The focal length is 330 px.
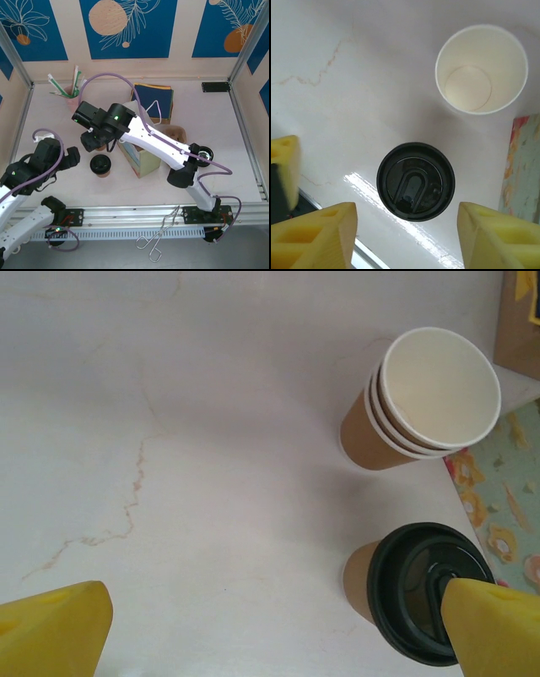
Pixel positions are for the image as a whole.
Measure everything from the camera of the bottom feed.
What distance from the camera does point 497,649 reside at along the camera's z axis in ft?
0.237

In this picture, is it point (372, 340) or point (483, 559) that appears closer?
point (483, 559)

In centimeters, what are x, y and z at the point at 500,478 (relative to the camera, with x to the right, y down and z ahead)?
(19.8, 0.4, 28.3)

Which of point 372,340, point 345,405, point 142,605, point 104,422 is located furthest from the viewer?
point 372,340

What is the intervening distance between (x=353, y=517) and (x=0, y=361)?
35.0 centimetres

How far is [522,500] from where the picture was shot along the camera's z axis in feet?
0.879

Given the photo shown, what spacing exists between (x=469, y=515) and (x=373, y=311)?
0.800 feet

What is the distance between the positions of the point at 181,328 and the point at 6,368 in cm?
15.9

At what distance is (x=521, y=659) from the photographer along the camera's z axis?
6.6 cm

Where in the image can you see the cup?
(418, 596)

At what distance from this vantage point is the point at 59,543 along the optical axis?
0.268m

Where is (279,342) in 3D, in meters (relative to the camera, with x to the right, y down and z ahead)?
(0.010, -0.136, 0.344)

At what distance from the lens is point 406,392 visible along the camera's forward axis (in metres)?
0.294

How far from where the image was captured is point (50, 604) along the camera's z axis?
7.7 centimetres

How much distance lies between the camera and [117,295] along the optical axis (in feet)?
1.072

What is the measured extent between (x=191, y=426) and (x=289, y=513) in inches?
4.74

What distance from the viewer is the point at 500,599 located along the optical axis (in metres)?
0.076

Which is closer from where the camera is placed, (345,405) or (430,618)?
(430,618)
